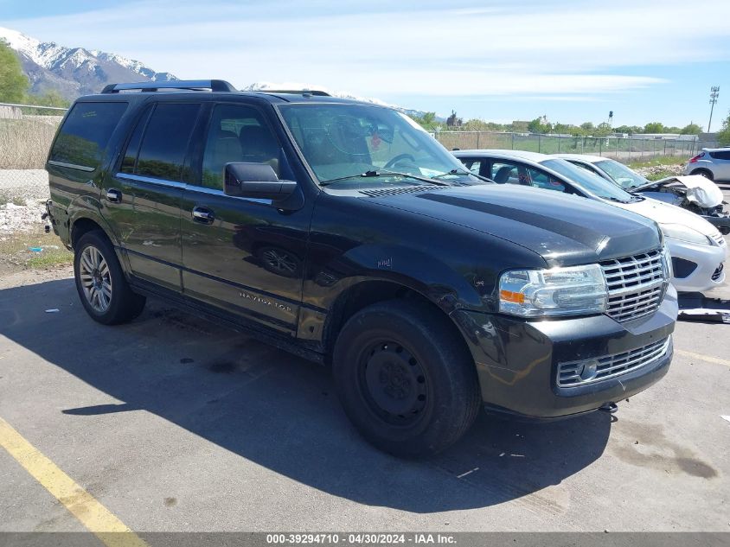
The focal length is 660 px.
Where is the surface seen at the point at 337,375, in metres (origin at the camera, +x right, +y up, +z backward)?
(-0.16, -0.61, -3.90)

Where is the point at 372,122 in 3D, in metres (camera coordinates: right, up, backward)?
(0.05, 1.10, -4.76)

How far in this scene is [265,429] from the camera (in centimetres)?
407

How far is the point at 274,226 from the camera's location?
4121 millimetres

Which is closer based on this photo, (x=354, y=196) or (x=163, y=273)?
(x=354, y=196)

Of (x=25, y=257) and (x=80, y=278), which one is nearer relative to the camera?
(x=80, y=278)

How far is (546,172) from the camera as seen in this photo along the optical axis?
7784 millimetres

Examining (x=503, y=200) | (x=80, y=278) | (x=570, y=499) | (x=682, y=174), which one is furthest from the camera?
(x=682, y=174)

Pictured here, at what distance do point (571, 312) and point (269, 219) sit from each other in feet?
6.35

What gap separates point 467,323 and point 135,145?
3372mm

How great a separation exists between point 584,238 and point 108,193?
3.87 meters

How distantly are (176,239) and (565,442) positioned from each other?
3036 millimetres

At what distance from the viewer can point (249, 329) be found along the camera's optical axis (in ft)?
14.8

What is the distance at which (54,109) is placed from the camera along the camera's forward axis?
16.5m

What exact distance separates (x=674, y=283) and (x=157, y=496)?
5854mm

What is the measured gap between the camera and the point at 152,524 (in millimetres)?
3096

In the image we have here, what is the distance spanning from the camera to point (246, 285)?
4.38m

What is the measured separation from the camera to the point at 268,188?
387 centimetres

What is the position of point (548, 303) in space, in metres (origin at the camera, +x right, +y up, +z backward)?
(0.90, -0.15, -3.19)

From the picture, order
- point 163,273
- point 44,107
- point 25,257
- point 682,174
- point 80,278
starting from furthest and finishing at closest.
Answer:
1. point 682,174
2. point 44,107
3. point 25,257
4. point 80,278
5. point 163,273

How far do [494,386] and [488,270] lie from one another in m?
0.59

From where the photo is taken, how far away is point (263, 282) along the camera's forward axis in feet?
14.0

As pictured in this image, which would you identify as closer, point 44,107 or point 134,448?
point 134,448
